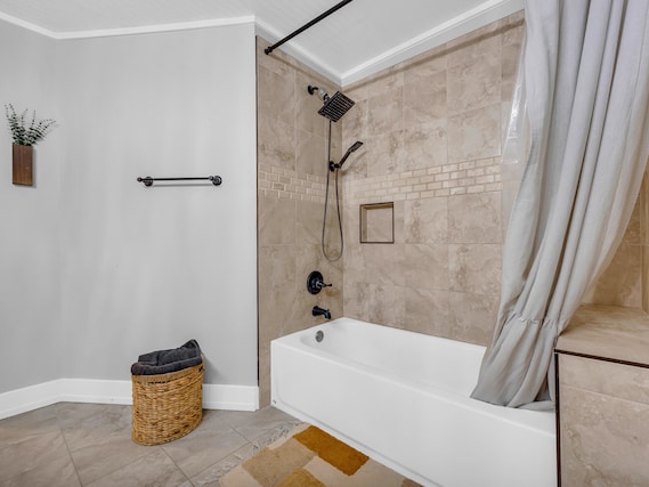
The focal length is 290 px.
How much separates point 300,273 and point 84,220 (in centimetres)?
137

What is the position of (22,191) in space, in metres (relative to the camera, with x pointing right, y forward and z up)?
(-1.75, 1.79, 0.30)

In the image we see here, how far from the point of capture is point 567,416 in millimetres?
791

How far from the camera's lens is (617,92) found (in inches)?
31.0

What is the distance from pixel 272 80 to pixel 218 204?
860 mm

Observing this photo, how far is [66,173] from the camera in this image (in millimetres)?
1888

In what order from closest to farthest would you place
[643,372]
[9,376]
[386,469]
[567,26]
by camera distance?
[643,372] < [567,26] < [386,469] < [9,376]

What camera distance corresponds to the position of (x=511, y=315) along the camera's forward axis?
0.99 m

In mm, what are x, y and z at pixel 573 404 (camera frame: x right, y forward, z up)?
(700, 782, -451)

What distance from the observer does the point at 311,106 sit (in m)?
2.12

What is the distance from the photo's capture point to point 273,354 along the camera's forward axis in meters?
1.81

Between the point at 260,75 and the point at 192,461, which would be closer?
the point at 192,461

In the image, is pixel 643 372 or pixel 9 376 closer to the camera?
pixel 643 372

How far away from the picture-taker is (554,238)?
877 millimetres

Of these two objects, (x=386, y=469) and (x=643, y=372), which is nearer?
(x=643, y=372)

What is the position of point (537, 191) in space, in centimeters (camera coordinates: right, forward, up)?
(69, 91, 17)

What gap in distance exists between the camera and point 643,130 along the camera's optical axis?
802mm

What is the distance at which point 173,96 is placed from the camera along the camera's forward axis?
1830mm

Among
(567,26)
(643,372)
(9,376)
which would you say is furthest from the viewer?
(9,376)

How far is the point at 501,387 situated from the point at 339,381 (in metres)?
0.71

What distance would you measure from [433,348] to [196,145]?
188 centimetres

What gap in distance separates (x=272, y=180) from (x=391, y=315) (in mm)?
1252

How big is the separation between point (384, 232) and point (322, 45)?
4.50 ft
